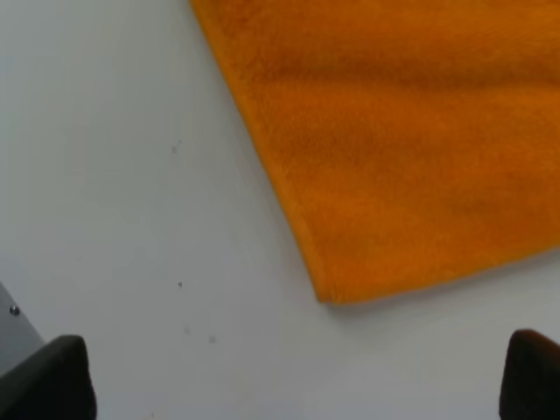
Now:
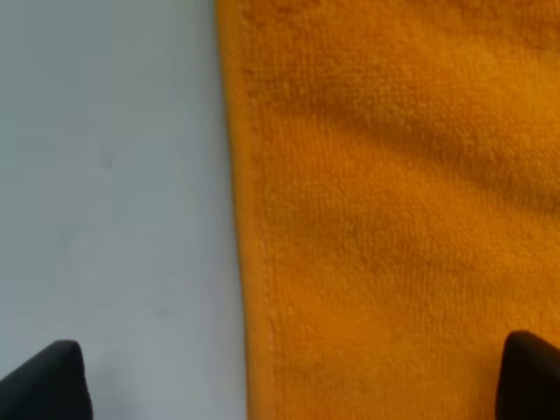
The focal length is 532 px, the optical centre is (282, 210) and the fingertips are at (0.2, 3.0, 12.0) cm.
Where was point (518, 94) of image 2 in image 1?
[400, 18]
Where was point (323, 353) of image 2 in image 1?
[342, 225]
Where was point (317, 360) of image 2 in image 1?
[339, 231]
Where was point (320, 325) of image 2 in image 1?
[335, 208]
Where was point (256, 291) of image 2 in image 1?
[287, 199]
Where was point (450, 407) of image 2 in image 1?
[444, 241]
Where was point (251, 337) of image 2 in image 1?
[293, 227]
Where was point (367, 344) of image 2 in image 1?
[371, 213]
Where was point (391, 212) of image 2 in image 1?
[352, 121]
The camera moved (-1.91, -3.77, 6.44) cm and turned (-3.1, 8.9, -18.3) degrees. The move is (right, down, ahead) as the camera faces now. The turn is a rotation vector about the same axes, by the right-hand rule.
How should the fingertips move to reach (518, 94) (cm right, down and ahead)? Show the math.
In image 1: (400, 18)
Lens distortion: small
Corrected for the turn = (400, 18) rotated by (3.1, -8.9, 18.3) degrees = (376, 25)
Disparity in x = 376 - 518 = -142 px
Pixels from centre = 376 - 282 = 94 px
Depth = (focal length * move right - pixels from centre * move ahead) / disparity = (532 * (-1.91) - 94 * 6.44) / (-142) = (-1016.12 - 605.36) / (-142) = -1621.48 / (-142) = 11.4 cm
Right of the camera = (x - centre x) * depth / focal length = (518 - 282) * 11.4 / 532 = 5.1 cm
Down from the camera = (y - centre y) * depth / focal length = (94 - 210) * 11.4 / 532 = -2.5 cm
Offset = (right, down, depth) - fingertips = (5.1, -2.5, 11.4) - (0.2, 3.0, 12.0) = (4.9, -5.5, -0.6) cm
Would closing now pinch that exact spot? no
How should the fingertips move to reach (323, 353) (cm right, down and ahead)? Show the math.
In image 1: (342, 225)
Lens distortion: small
Corrected for the turn = (342, 225) rotated by (3.1, -8.9, 18.3) degrees = (257, 202)
Disparity in y = 202 - 353 = -151 px
Pixels from centre = 202 - 210 = -8 px
Depth = (focal length * move down - pixels from centre * move ahead) / disparity = (532 * (-3.77) - (-8) * 6.44) / (-151) = (-2005.64 - (-51.52)) / (-151) = -1954.12 / (-151) = 12.9 cm
Right of the camera = (x - centre x) * depth / focal length = (323 - 282) * 12.9 / 532 = 1.0 cm
Down from the camera = (y - centre y) * depth / focal length = (353 - 210) * 12.9 / 532 = 3.5 cm
Offset = (right, down, depth) - fingertips = (1.0, 3.5, 12.9) - (0.2, 3.0, 12.0) = (0.8, 0.5, 0.9) cm
Would closing now pinch that exact spot? maybe
